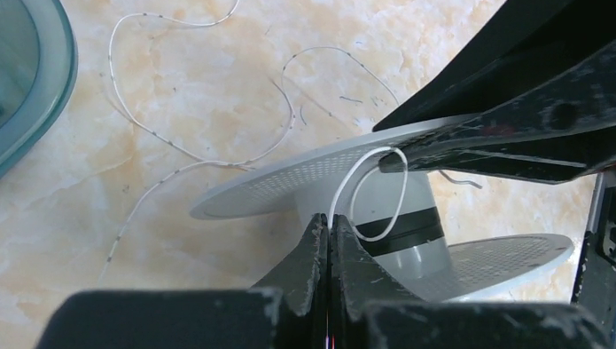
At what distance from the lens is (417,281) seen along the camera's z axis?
7.15 inches

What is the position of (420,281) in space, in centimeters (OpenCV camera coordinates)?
(5.4, 5.1, 18.0)

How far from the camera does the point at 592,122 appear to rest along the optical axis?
3.73 inches

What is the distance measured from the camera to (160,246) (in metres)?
0.282

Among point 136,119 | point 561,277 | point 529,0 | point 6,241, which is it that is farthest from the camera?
point 561,277

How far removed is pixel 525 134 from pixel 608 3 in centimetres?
4.0

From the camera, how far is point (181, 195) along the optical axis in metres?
0.295

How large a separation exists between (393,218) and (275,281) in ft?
0.353

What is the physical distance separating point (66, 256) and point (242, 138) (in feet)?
0.488

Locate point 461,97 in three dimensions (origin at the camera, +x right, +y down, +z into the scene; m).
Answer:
(0.057, -0.029, 0.138)

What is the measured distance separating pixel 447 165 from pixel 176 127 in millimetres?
221

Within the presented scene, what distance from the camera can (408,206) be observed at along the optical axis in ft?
0.609

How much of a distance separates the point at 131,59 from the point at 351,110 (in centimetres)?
19.2

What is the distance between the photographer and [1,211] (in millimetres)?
255

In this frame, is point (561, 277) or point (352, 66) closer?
point (352, 66)

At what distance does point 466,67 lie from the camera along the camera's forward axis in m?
0.130

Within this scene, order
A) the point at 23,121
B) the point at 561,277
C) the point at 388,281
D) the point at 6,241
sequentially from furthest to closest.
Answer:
1. the point at 561,277
2. the point at 6,241
3. the point at 23,121
4. the point at 388,281

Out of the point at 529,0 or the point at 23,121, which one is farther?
the point at 23,121

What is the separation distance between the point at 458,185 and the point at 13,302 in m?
0.375

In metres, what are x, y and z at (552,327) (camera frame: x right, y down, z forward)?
(0.021, 0.013, 0.032)

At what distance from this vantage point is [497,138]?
0.121 metres

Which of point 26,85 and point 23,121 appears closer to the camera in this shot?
point 23,121

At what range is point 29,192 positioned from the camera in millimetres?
263
